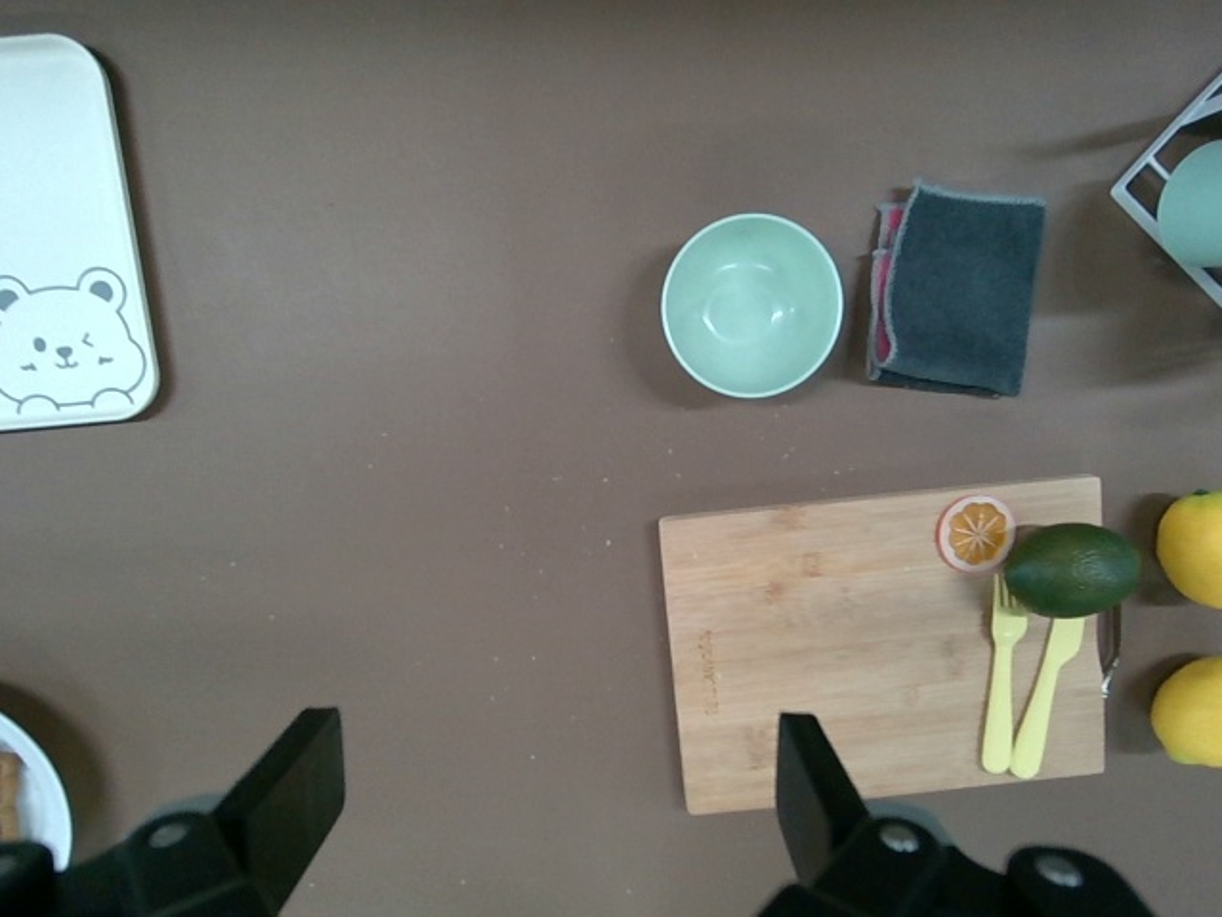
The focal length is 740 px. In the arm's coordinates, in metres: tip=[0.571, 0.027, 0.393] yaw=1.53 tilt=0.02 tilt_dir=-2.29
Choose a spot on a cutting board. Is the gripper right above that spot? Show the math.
Cutting board: pixel (825, 610)
Spot straight below the gripper: (604, 486)
Error right in the image ≈ 0.166 m
Error up in the image ≈ -0.094 m
Image right, in the arm's axes = (cos(yaw), sin(yaw)) = (cos(1.53), sin(1.53)) = (0.041, 0.999)
Image up, in the arm's axes = (-sin(yaw), cos(yaw)) = (-0.999, 0.041)
Move = error right · image right + error up · image up = 0.166 · (0.041, 0.999) + (-0.094) · (-0.999, 0.041) = (0.101, 0.162) m
Target = tip + move = (0.571, 0.027) + (0.101, 0.162) = (0.672, 0.189) m
Length of the move = √(0.101² + 0.162²) = 0.191 m
Lined up (within 0.02 m)? 0.191 ≥ 0.02, so no
